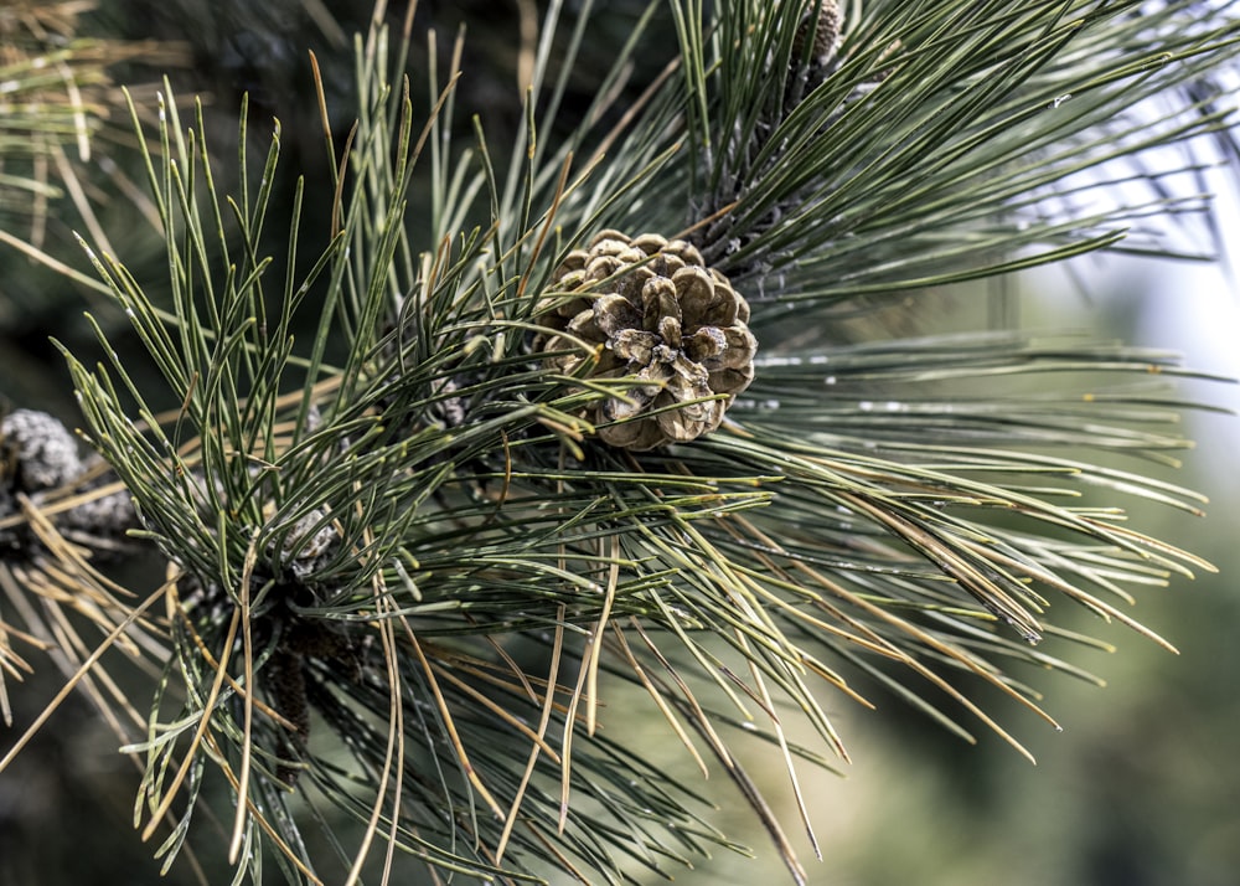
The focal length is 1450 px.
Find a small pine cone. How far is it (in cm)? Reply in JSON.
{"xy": [652, 335], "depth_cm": 32.1}
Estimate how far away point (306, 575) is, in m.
0.33
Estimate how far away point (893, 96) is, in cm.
31.6
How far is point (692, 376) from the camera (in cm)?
31.9
